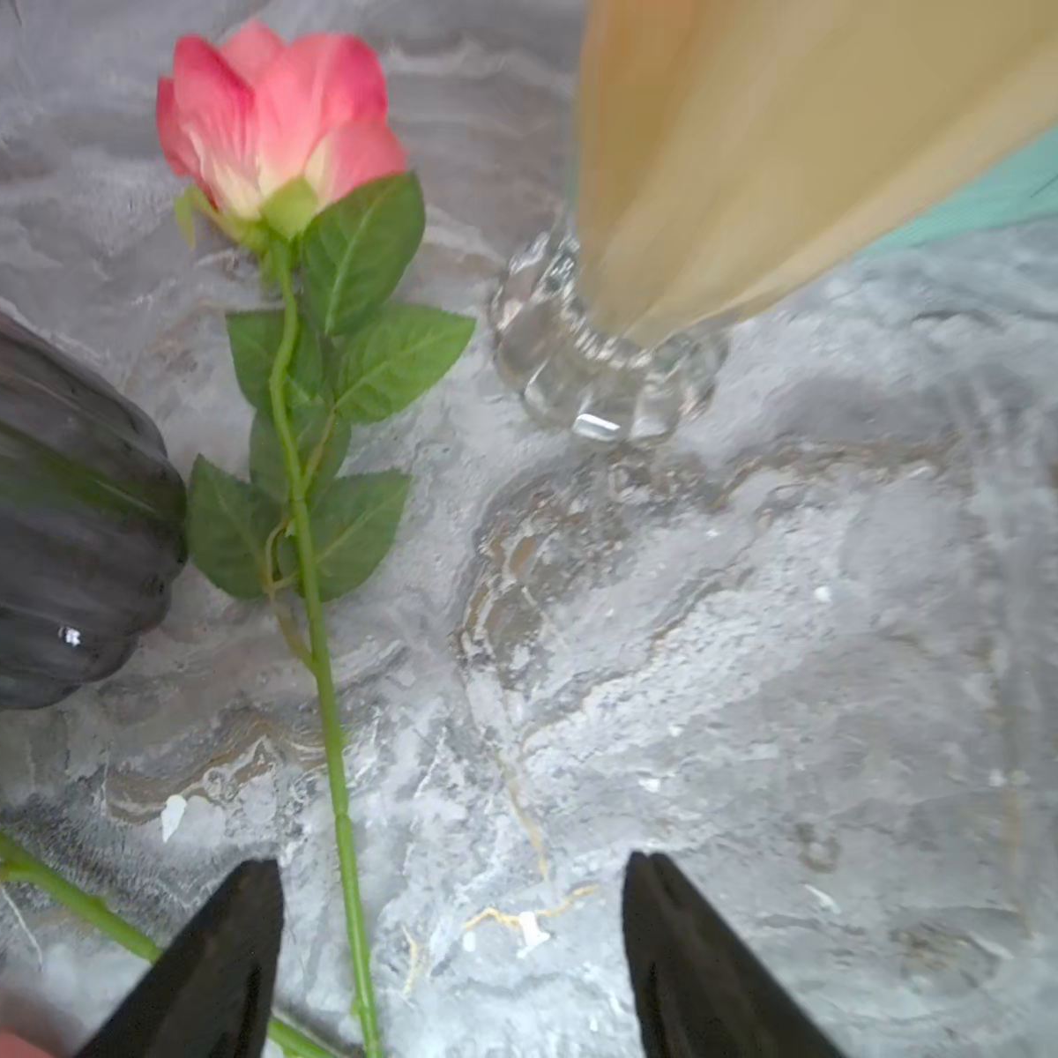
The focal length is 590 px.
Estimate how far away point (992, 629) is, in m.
0.226
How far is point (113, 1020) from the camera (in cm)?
6.4
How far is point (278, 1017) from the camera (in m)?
0.179
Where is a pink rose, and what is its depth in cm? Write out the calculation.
Pixel: (277, 128)
Endpoints: (175, 172), (382, 70)
Size in the image = sqrt((382 - 175)**2 + (172 - 70)**2) = 231 px
Actual size ~ 7.0 cm
Distance from the camera = focal length * actual size / size in the image = 590 * 7.0 / 231 = 17.9 cm
